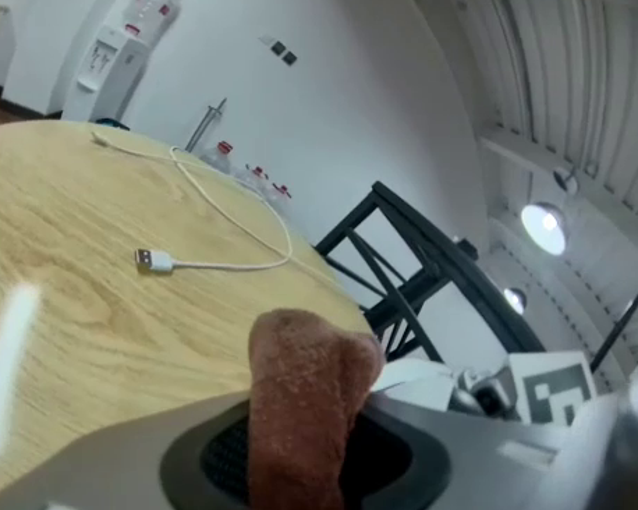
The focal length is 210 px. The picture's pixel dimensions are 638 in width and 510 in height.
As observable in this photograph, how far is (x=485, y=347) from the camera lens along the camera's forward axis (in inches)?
107.82

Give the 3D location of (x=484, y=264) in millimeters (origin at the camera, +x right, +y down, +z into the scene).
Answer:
(2839, 86, 3190)

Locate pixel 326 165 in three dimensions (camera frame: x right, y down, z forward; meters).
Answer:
(0.071, -0.749, 1.714)

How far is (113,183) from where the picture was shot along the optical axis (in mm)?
142

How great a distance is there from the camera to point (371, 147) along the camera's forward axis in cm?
171.8

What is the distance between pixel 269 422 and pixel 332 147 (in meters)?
1.84

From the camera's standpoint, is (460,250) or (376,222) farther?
(376,222)

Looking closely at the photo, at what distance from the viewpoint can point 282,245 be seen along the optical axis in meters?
0.33

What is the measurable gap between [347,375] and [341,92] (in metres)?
1.83

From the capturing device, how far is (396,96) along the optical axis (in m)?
1.50

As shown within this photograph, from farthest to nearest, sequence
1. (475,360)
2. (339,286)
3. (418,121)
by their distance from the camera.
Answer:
(475,360) → (418,121) → (339,286)

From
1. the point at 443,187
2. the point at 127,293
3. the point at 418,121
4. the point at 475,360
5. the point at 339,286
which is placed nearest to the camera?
the point at 127,293

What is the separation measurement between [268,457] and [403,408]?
54 mm

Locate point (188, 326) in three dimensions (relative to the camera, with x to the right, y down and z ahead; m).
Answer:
(-0.085, 0.046, 0.116)

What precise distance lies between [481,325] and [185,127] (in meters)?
4.42

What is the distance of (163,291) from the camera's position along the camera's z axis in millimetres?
119

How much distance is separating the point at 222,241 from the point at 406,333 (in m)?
2.50

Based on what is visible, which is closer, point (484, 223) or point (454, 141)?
point (454, 141)

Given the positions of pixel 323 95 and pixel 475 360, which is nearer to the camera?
pixel 323 95

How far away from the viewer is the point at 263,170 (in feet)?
5.20

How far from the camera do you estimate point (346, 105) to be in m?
1.46

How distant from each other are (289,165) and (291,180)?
128 millimetres

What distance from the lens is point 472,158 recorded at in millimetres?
2028
